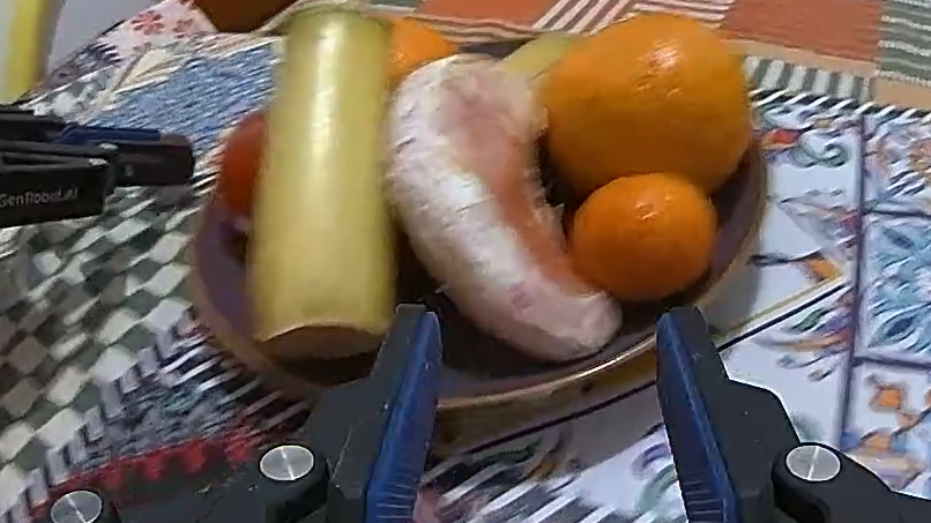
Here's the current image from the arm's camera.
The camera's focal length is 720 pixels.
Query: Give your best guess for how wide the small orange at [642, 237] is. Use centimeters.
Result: To fit around the small orange at [642, 237], the fingers should spread 3.7 centimeters.
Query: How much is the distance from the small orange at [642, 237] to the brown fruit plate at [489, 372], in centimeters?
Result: As the crow flies, the small orange at [642, 237] to the brown fruit plate at [489, 372] is 5.1 centimeters.
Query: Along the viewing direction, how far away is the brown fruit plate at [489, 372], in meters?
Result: In this image, the depth of the brown fruit plate at [489, 372] is roughly 0.174 meters.
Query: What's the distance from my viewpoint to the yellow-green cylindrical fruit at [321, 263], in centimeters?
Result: Measured from the camera, the yellow-green cylindrical fruit at [321, 263] is 16.3 centimeters away.
